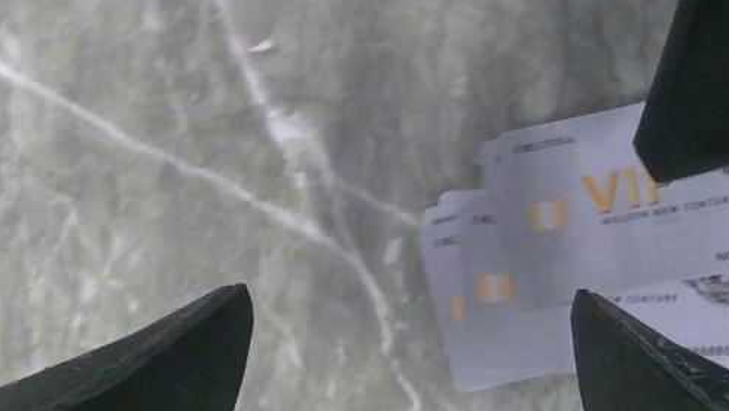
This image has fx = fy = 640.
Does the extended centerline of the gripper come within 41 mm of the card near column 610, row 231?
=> no
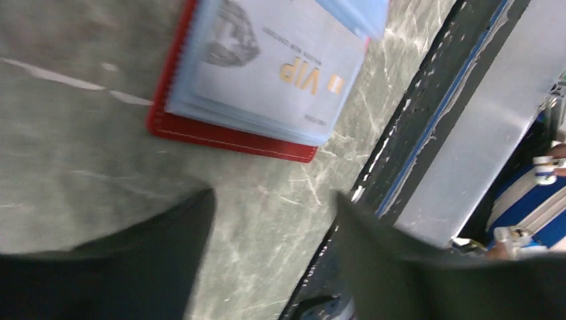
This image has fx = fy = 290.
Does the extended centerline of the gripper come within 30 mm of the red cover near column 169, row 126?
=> no
